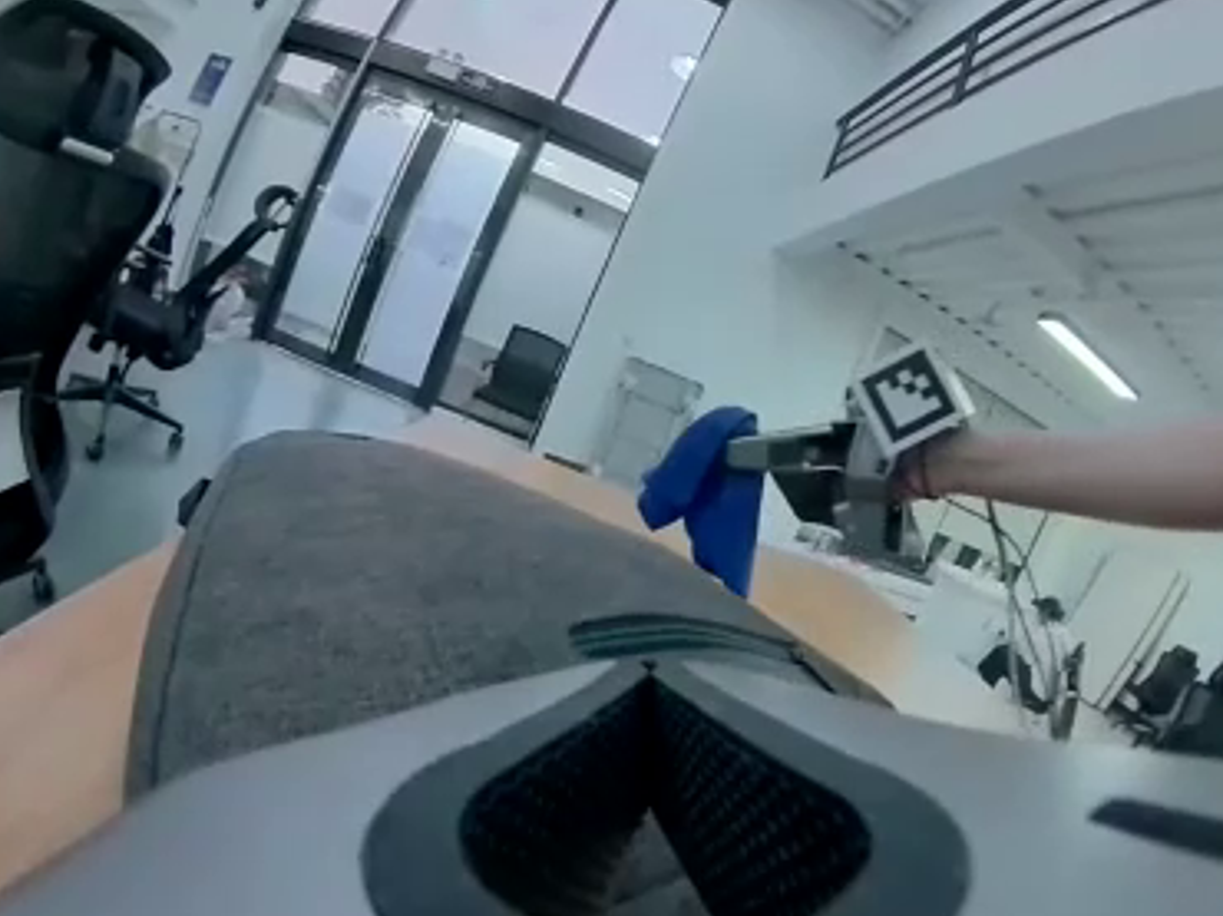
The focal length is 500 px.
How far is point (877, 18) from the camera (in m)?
3.522
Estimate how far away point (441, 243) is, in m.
3.797
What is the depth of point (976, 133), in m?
1.905
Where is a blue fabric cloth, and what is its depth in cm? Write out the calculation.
Pixel: (689, 491)
Edges: (644, 489), (758, 504)
Size in pixels = sqrt((758 - 644)^2 + (504 - 489)^2) = 115 px
Physical size: about 10.2 cm
Depth = focal length * physical size / size in pixels = 500 * 10.2 / 115 = 44.3 cm
